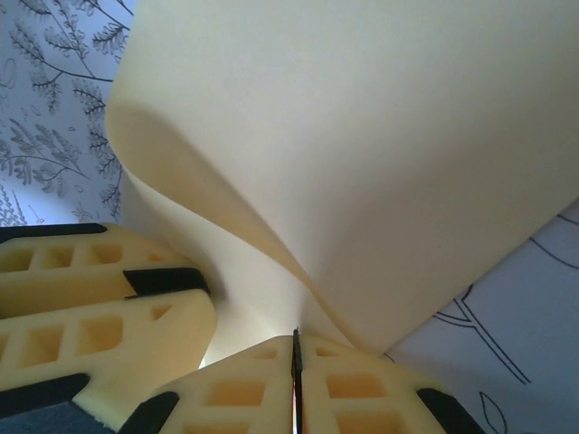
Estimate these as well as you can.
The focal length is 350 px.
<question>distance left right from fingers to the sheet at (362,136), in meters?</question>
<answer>0.012 m to the right, more or less.</answer>
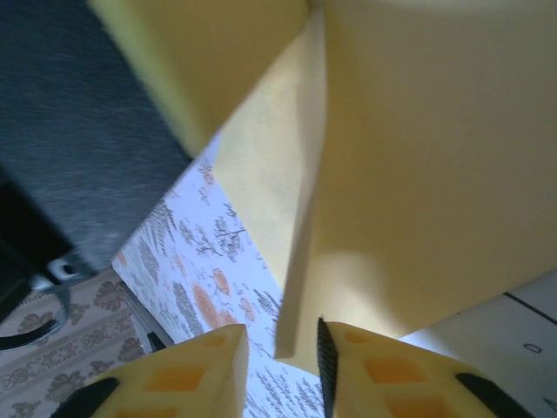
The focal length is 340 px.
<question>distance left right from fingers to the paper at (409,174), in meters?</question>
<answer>0.028 m to the right, more or less.</answer>
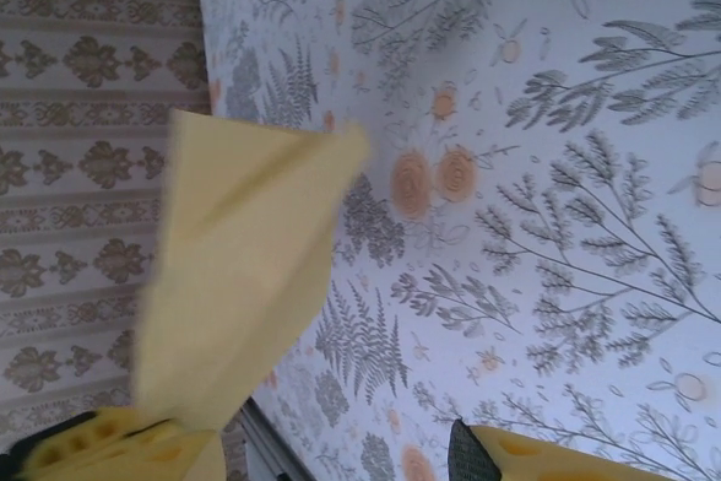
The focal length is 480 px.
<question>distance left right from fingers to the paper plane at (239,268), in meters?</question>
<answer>0.040 m to the left, more or less.</answer>
